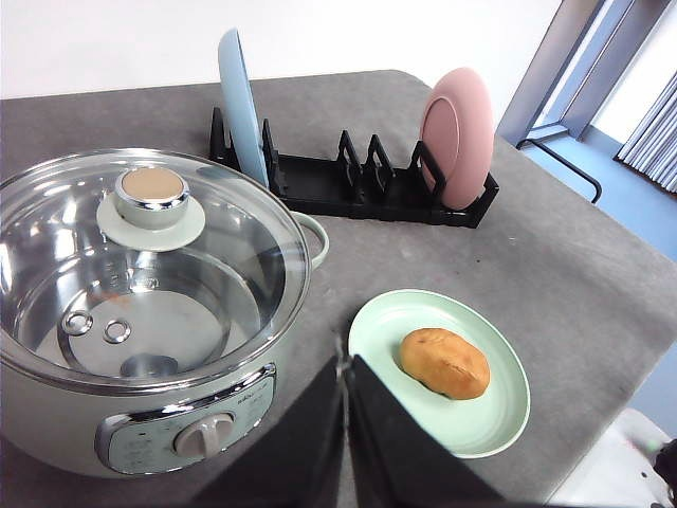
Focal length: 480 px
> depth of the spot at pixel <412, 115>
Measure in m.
1.02 meters
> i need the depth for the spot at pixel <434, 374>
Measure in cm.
49 centimeters
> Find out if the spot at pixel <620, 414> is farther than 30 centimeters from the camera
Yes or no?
yes
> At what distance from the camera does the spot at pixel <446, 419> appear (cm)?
49 centimeters
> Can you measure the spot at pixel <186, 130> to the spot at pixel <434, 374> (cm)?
52 centimeters
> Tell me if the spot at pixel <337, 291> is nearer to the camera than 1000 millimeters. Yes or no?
yes
